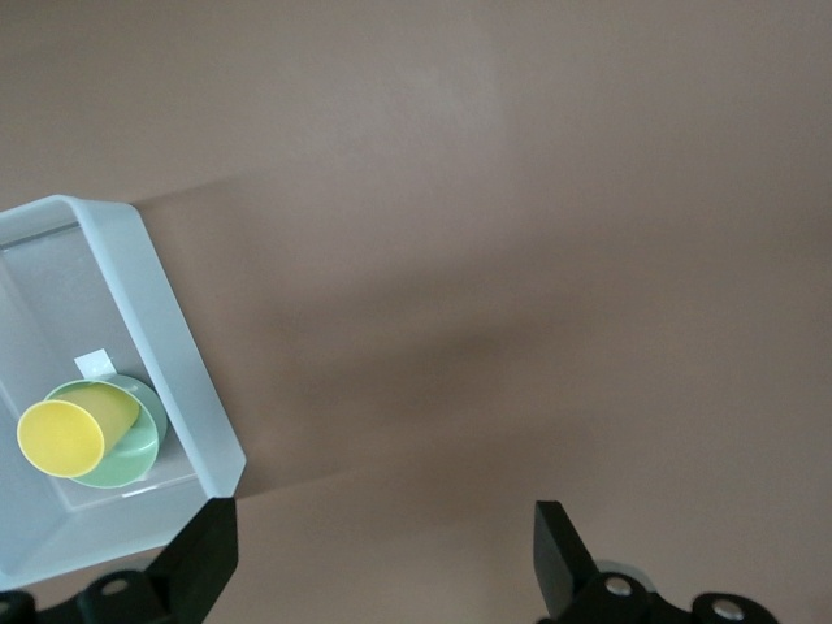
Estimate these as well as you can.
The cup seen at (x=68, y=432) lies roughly 43.7cm from the fingertips.
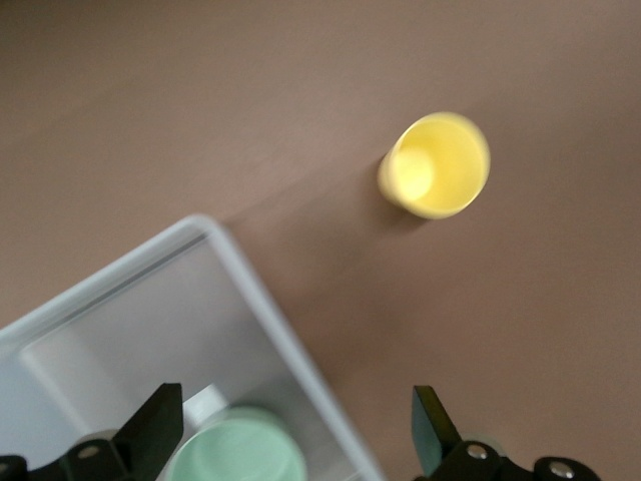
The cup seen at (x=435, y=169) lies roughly 27.1cm from the fingertips.
